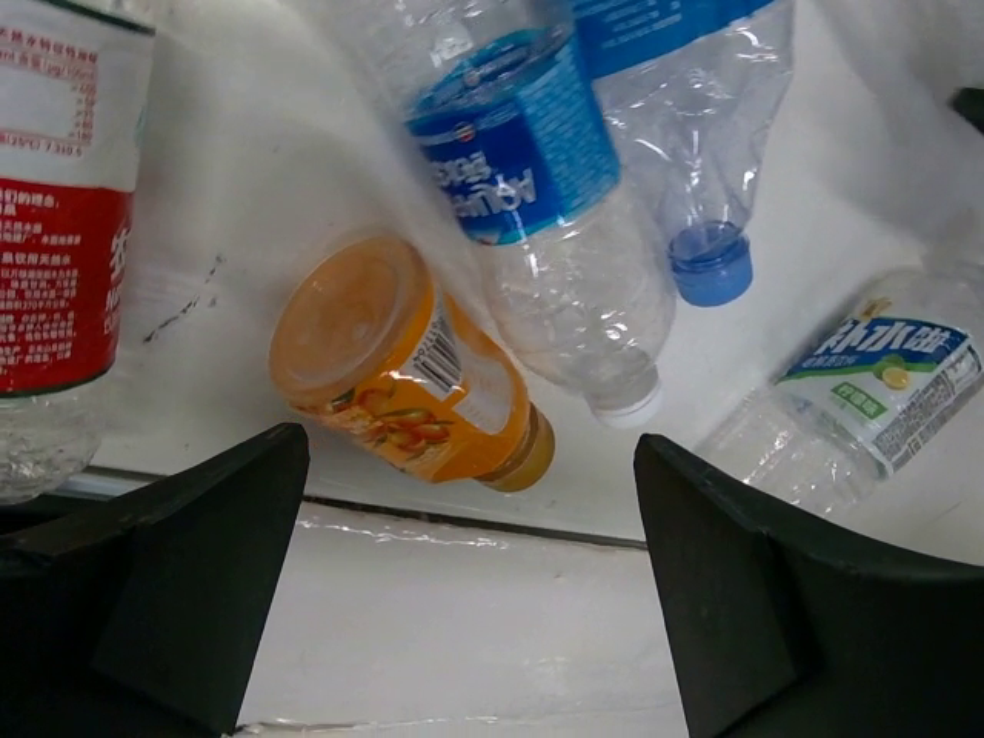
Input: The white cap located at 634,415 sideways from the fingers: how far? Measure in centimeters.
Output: My estimate is 6.3cm right.
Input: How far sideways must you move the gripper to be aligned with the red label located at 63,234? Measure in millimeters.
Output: Around 91mm left.
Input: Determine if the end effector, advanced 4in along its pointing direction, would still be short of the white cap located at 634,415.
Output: no
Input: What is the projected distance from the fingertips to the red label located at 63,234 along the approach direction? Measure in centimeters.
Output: The red label located at 63,234 is 2.7cm ahead.
